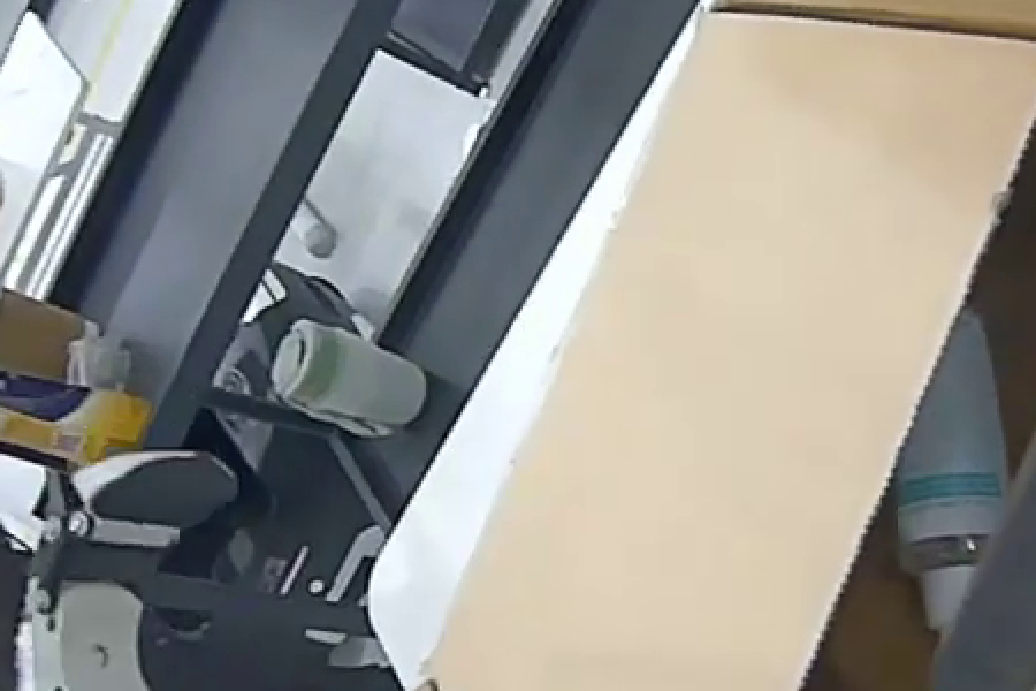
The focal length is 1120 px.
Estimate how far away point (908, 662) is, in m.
0.389
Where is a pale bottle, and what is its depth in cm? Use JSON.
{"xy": [961, 450], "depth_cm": 36.5}
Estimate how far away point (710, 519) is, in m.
0.286
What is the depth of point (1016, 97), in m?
0.249
